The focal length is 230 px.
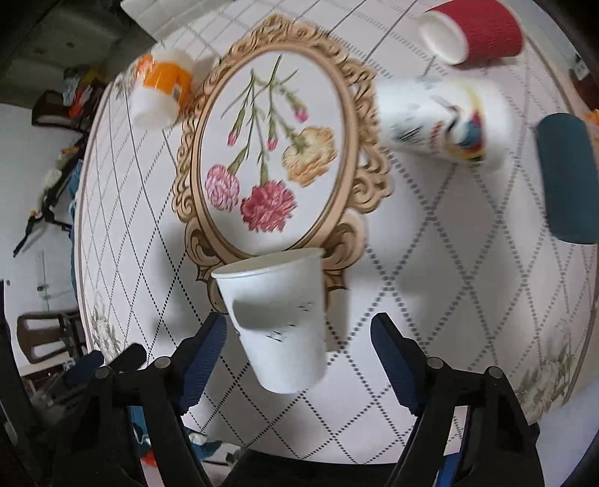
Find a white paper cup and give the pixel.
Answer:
[281,321]

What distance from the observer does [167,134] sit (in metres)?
0.294

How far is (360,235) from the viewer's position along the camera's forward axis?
0.192m

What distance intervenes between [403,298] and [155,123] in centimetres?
41.3

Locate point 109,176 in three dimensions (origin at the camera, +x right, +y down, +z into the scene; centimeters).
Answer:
(-40.1, -16.6, 34.9)

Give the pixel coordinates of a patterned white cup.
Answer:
[442, 124]

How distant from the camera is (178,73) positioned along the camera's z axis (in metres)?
0.241

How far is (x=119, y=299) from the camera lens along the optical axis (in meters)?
0.332

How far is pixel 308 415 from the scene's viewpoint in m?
0.218

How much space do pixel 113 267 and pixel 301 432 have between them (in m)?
0.418

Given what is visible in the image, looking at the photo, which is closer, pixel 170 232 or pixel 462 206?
pixel 462 206

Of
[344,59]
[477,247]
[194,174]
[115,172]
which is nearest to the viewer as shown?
[477,247]

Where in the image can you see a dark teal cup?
[569,180]

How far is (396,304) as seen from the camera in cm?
18.2

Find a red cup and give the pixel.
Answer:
(476, 33)

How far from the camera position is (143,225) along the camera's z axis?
0.303 m

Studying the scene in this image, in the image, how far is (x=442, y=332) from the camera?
16.7 centimetres

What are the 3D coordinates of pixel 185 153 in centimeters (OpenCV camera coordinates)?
(-15.6, -14.0, 27.3)

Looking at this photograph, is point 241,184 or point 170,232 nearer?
point 241,184

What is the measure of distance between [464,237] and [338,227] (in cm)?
11.5

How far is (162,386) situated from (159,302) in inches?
11.21
